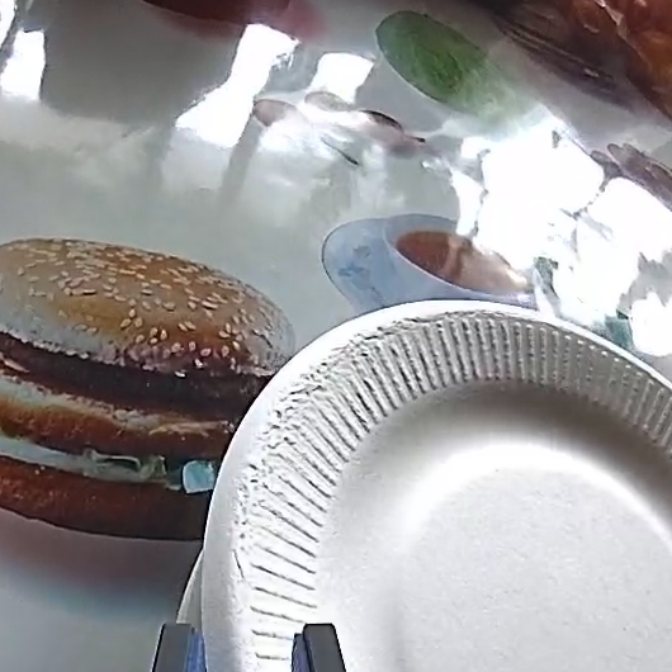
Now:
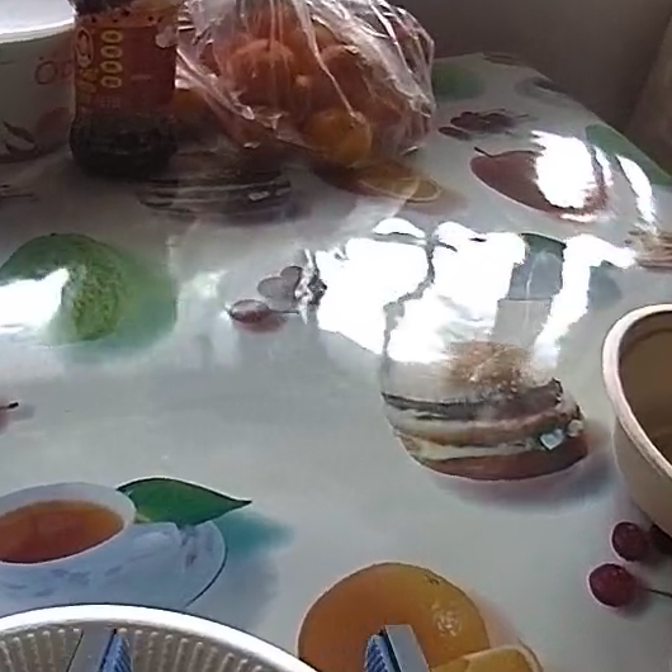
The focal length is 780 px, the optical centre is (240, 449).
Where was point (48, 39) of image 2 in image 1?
out of view
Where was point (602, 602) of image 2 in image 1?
out of view
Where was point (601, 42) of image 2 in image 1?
out of view
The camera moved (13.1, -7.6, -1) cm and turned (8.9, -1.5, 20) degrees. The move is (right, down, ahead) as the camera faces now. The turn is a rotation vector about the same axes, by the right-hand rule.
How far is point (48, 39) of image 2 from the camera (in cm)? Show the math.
Same point in image 1: out of view, so can't triangulate
Depth by eye ≈ 39.5 cm
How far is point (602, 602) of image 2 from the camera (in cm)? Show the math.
Same point in image 1: out of view, so can't triangulate
Depth by eye ≈ 26.1 cm
